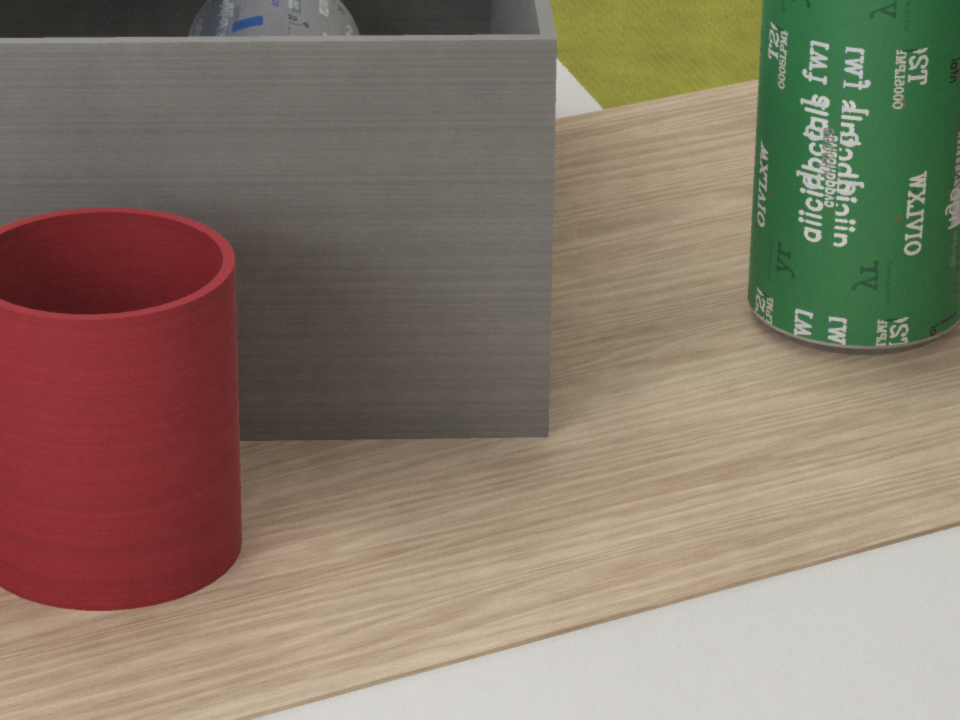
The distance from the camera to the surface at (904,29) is 37 in.
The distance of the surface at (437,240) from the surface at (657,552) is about 4 in.
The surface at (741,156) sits 44 in from the camera.
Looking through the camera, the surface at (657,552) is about 34 in away.
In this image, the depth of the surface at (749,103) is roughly 46 in.
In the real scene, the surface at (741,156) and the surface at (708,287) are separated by 4 in, point to point.
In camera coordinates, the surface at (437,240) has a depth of 35 in.
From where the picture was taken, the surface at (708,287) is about 40 in away.
